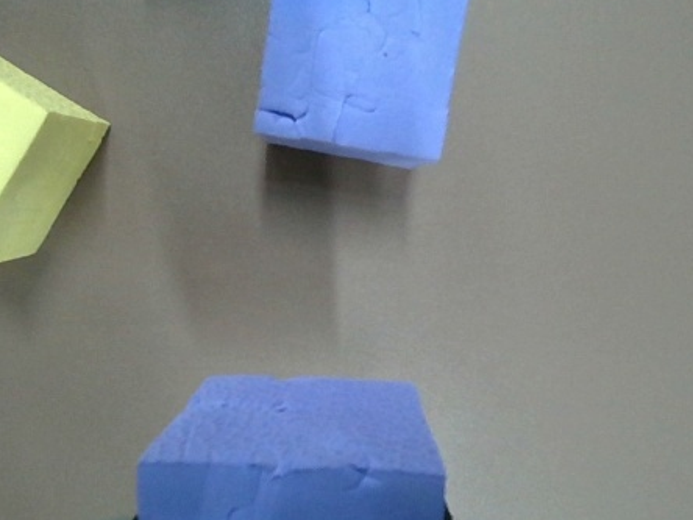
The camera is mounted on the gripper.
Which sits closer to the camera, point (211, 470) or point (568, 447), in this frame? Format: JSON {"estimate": "point (211, 470)"}
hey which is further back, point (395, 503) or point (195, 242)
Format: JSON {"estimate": "point (195, 242)"}
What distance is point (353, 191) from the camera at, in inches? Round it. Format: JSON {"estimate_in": 10}
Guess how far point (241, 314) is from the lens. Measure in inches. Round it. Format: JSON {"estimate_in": 10}
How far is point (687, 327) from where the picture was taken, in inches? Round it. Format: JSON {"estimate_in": 11}
